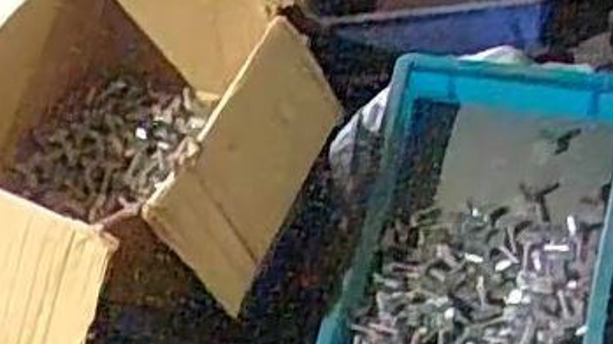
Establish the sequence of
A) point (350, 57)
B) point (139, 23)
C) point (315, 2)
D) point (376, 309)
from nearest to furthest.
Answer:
point (376, 309) → point (139, 23) → point (350, 57) → point (315, 2)

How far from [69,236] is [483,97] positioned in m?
0.47

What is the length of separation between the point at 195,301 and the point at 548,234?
348 mm

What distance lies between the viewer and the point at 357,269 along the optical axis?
40.04 inches

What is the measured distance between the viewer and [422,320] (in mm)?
972

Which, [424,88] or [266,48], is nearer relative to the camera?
[266,48]

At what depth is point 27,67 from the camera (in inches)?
43.14

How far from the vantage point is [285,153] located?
3.230 feet

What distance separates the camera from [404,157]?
3.535 feet

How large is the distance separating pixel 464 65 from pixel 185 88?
12.21 inches

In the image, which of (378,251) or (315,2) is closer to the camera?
(378,251)

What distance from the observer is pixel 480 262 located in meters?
1.00

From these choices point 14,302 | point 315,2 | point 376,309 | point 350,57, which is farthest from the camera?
point 315,2

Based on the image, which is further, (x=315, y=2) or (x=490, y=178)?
(x=315, y=2)

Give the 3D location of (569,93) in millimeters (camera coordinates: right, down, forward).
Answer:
(273, -81, 1069)

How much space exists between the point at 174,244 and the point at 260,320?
0.14m

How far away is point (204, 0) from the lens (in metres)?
1.07

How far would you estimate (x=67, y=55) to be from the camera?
3.598 feet

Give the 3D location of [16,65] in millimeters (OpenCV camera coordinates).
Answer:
(-305, -112, 1090)

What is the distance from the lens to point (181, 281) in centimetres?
92.4

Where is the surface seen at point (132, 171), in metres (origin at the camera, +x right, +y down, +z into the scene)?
(-0.183, -0.001, 1.092)

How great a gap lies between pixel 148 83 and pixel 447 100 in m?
0.33

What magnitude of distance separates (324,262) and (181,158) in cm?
20.4
